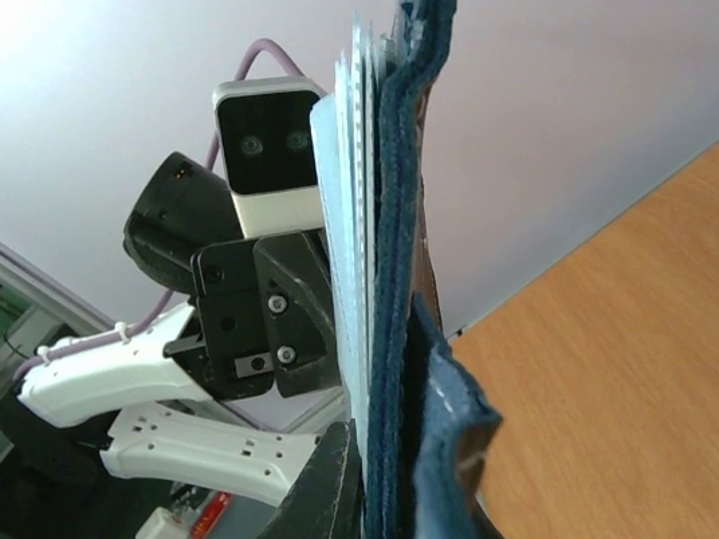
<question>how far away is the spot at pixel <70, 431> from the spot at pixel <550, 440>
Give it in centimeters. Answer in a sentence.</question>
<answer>Measured point to point, the spot at pixel <550, 440> and the spot at pixel <70, 431> are 43.9cm apart.</answer>
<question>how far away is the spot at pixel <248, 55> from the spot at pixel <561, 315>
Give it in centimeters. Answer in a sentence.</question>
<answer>Measured point to point, the spot at pixel <561, 315> and the spot at pixel <248, 55> are 46.0cm apart.</answer>
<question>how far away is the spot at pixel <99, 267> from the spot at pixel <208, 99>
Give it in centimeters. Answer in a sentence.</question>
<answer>Measured point to point, the spot at pixel <208, 99> and the spot at pixel <99, 267> are 27.9cm apart.</answer>
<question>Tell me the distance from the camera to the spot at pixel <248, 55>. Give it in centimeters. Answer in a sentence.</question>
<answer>The distance from the camera to the spot at pixel <248, 55> is 57.5cm.</answer>
